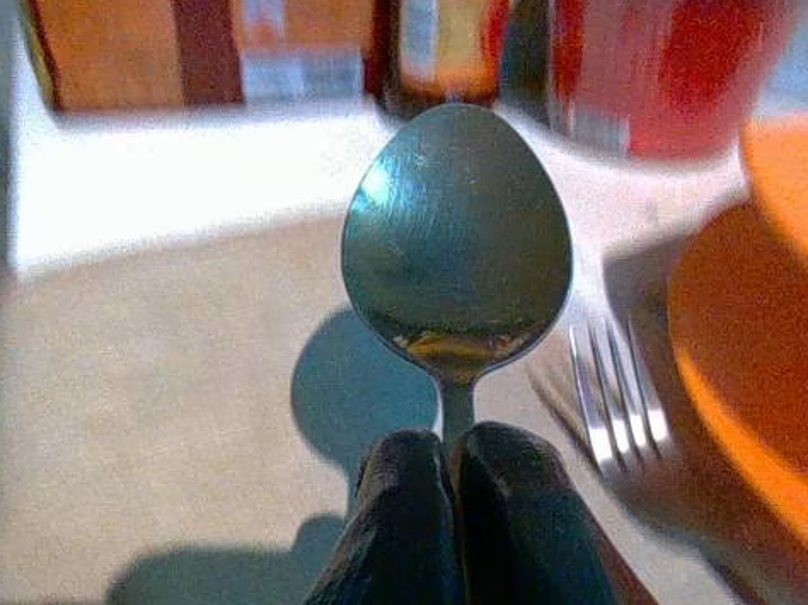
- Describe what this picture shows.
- A dark two-fingered gripper holds a metal spoon above a light surface, with a fork and orange dishes on the right and blurry colourful containers at the back.
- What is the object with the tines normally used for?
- It is normally used for picking up and eating food.
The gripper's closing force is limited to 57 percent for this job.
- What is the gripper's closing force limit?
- 57 percent
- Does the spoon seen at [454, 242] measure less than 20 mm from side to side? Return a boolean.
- false
